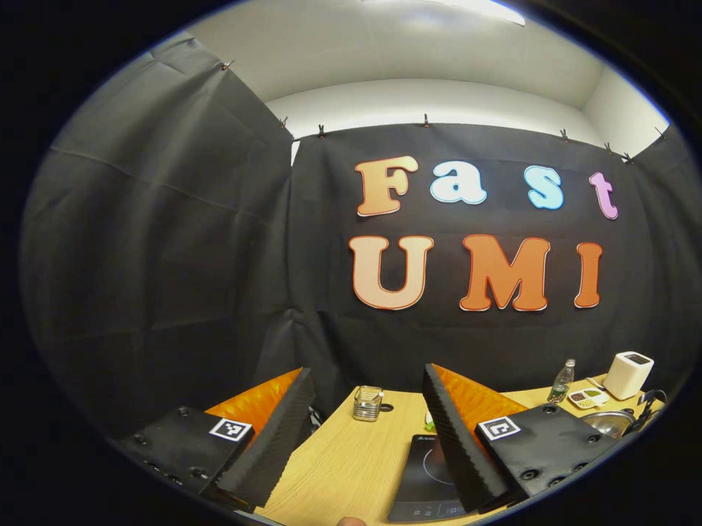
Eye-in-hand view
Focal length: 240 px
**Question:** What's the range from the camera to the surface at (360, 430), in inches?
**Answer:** ~19.6 in.

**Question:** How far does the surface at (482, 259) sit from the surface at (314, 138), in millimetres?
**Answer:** ~997 mm.

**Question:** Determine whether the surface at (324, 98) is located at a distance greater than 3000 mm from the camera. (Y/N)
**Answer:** N.

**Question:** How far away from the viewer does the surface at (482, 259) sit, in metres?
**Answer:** ~0.725 m.

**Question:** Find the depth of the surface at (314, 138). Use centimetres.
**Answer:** ~101.5 cm.

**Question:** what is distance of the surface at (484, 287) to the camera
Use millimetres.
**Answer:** ~711 mm.

